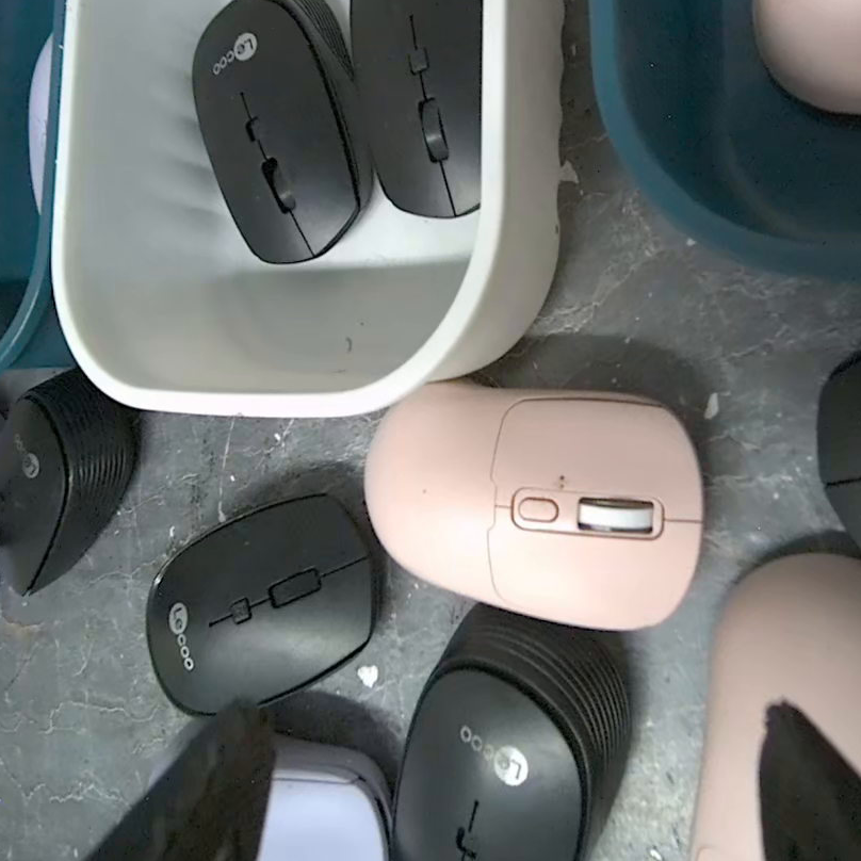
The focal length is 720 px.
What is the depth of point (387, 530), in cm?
21.4
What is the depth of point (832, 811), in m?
0.07
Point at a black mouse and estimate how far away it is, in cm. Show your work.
Pixel: (497, 806)
Opposite edges: (404, 746), (598, 823)
Span in pixels = √((598 - 404)² + (823 - 746)²) = 209 px
Physical span ≈ 5.8 cm
Depth = focal length · physical span / span in pixels = 720 · 5.8 / 209 = 20.0 cm
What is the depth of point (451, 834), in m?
0.20
